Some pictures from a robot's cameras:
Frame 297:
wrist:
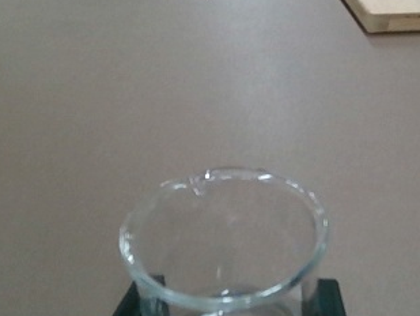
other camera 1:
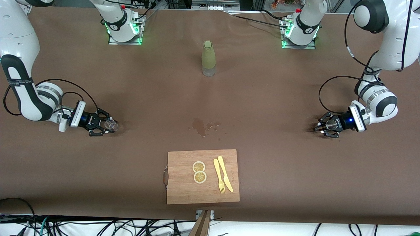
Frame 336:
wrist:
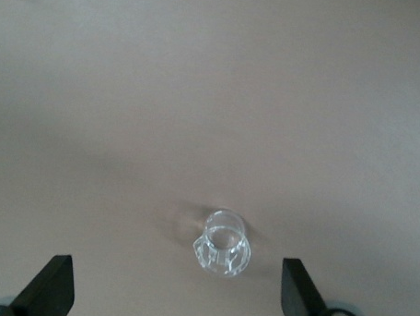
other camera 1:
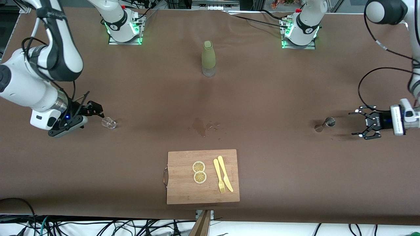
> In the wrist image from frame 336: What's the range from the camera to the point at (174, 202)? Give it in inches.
The range from the camera to the point at (174, 202) is 15.1 inches.
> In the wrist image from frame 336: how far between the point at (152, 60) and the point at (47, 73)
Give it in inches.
The vector from the point at (152, 60) to the point at (47, 73) has a length of 4.6 inches.
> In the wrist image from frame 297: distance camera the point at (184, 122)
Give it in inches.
The image puts the point at (184, 122) at a depth of 12.1 inches.
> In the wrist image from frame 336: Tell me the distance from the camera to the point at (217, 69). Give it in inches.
From where the picture was taken, the point at (217, 69) is about 14.1 inches away.
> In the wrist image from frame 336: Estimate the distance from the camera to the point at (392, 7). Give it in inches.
Seen from the camera, the point at (392, 7) lies at a depth of 13.3 inches.
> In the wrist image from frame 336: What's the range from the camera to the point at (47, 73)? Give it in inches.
The point at (47, 73) appears at a camera distance of 14.7 inches.
